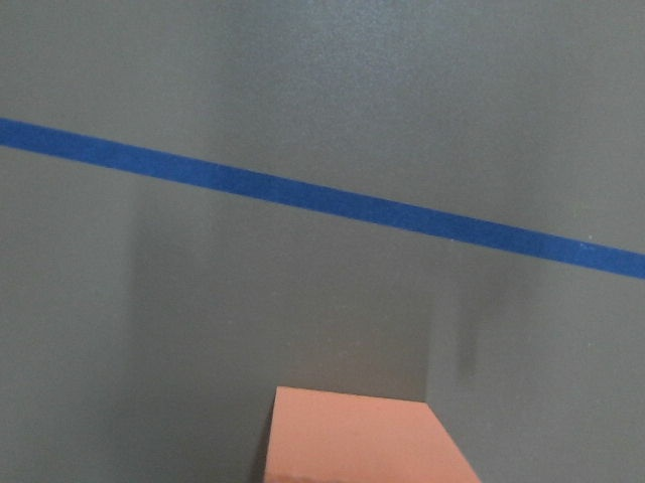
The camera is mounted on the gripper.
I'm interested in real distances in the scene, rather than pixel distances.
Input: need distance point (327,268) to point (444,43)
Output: 98 mm
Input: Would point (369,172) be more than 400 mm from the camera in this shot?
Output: No
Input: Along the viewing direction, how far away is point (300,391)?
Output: 181 mm
